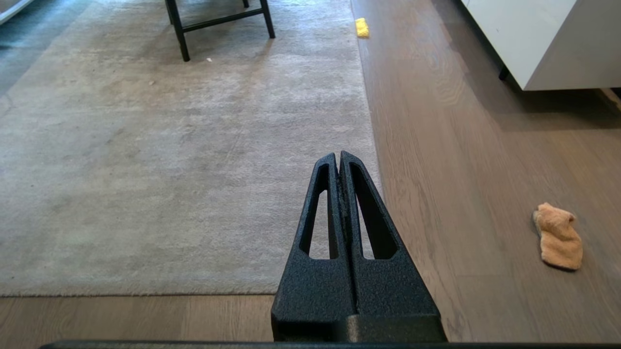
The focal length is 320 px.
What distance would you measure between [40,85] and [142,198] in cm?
84.1

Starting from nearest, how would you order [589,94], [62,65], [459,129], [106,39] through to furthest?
[459,129], [589,94], [62,65], [106,39]

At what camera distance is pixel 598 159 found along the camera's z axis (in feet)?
3.098

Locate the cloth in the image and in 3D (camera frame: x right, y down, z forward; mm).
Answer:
(558,236), at (605, 133, 751)

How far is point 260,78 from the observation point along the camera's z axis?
1240 mm

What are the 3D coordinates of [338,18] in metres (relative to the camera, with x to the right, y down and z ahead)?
(0.140, -0.810, 1.534)

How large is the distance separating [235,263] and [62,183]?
24.67 inches

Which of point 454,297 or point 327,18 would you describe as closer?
point 454,297

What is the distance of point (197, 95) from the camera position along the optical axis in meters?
1.188

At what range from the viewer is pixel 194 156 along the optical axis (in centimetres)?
99.9

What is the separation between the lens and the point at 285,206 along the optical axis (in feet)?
2.873

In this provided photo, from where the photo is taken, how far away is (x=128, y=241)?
0.823m

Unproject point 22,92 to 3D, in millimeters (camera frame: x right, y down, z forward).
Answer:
(-1153, -359, 1234)

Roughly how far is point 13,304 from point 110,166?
16.80 inches

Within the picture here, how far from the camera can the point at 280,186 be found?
36.04 inches

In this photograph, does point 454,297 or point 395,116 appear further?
point 395,116

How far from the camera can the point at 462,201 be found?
86.8cm

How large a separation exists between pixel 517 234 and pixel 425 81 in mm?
670
